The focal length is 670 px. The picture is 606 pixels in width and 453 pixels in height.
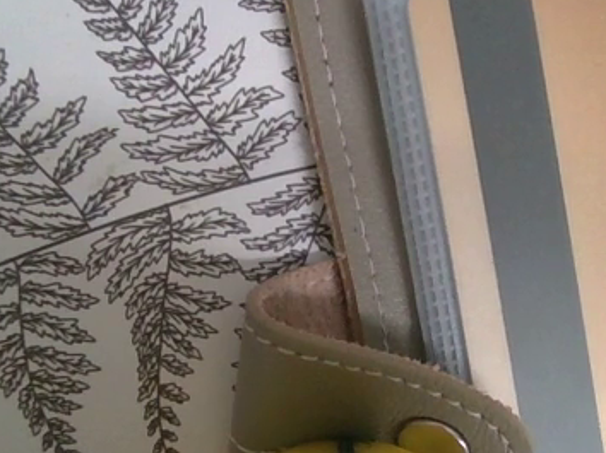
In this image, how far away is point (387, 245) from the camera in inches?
3.63

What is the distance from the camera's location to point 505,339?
0.294ft

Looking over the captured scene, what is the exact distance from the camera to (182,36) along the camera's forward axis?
88mm

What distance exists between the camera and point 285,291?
0.091 metres

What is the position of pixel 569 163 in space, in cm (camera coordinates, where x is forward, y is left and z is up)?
(9.3, -3.8, 0.9)

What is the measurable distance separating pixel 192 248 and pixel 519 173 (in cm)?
4.6

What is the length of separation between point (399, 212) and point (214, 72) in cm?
3.1

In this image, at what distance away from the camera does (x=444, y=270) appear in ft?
0.290

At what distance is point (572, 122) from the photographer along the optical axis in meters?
0.093

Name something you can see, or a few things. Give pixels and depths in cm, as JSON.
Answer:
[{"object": "open card holder", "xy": [344, 197], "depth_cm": 9.2}]

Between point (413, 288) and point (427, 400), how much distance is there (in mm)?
17

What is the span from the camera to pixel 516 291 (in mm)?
90

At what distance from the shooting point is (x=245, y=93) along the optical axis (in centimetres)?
9.0

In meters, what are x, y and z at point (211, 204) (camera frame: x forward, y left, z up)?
(0.089, 0.012, 0.003)
